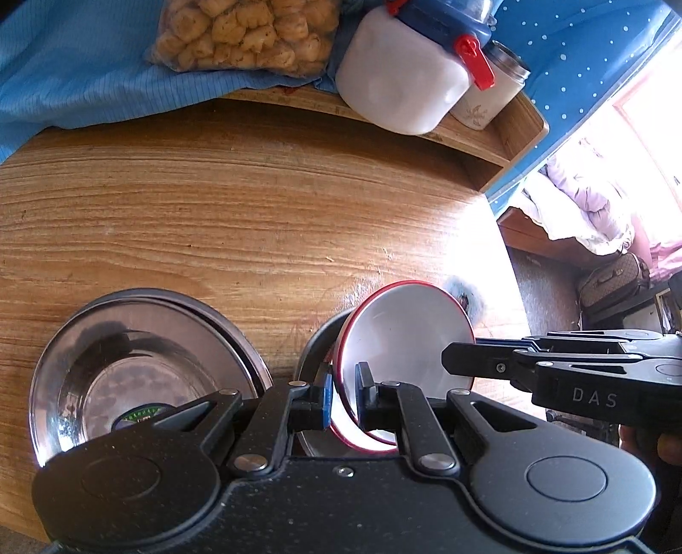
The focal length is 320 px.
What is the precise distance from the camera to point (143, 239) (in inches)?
8.19

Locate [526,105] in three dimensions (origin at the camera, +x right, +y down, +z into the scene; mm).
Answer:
(217, -223, 289)

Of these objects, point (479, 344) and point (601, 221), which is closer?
point (479, 344)

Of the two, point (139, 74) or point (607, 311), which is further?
point (607, 311)

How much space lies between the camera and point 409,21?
162 mm

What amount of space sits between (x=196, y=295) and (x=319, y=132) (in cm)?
21.5

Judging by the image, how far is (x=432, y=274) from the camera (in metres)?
0.277

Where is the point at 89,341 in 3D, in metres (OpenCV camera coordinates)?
(-0.156, 0.031, 0.146)

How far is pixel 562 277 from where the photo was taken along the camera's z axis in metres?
1.661

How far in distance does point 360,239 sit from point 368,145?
4.85 inches

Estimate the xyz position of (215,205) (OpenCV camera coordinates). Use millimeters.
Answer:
(-106, -70, 242)

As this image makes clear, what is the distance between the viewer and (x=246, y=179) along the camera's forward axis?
26.2 cm

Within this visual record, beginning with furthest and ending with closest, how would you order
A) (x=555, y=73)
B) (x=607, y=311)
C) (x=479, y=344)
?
(x=607, y=311) > (x=555, y=73) > (x=479, y=344)

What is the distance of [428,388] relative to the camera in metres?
0.157

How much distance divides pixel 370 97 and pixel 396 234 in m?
0.125

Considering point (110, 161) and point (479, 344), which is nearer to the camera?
point (479, 344)

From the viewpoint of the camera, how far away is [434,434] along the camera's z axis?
0.224 ft

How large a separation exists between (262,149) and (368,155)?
0.361 feet

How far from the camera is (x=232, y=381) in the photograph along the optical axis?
6.86 inches

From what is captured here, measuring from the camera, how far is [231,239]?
0.773 feet

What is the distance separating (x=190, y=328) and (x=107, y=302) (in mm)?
58

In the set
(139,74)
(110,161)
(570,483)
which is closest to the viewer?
(570,483)

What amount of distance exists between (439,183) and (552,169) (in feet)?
3.635
